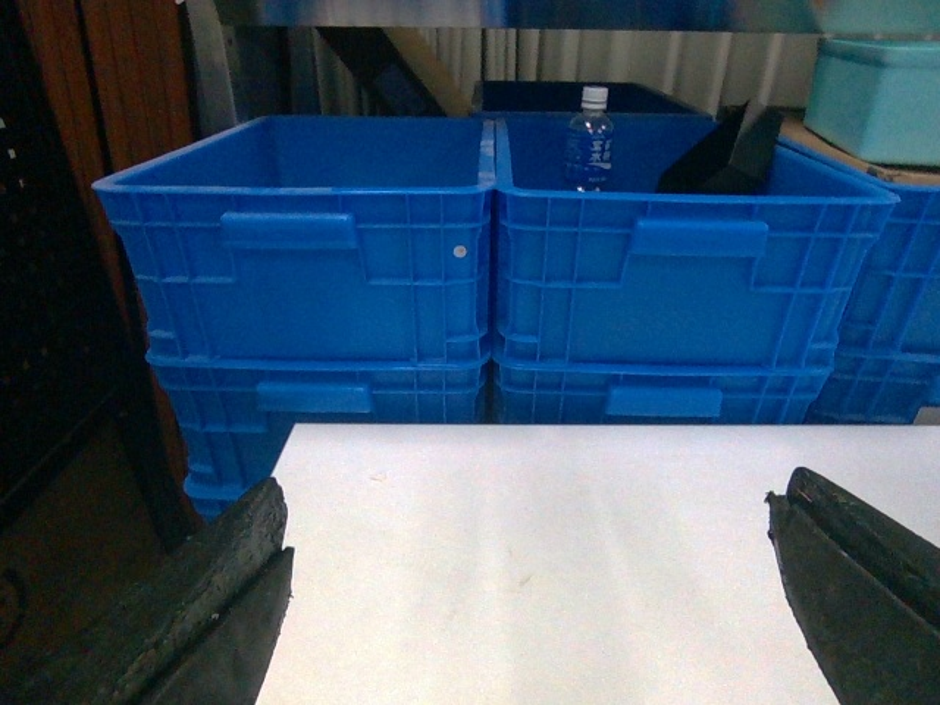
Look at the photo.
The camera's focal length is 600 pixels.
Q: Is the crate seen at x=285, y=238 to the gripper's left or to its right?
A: Left
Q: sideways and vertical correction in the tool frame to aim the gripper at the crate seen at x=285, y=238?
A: Left: 15.9 centimeters / down: 7.7 centimeters
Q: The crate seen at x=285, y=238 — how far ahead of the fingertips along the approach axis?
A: 36.8 centimeters
